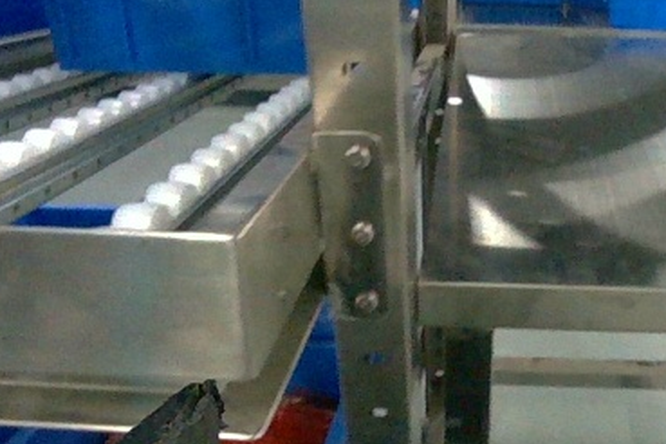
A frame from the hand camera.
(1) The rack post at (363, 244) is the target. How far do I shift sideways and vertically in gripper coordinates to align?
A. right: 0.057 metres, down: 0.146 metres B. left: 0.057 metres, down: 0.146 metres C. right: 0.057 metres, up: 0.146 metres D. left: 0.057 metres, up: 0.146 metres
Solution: B.
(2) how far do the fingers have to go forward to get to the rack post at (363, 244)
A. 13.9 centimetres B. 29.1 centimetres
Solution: B.
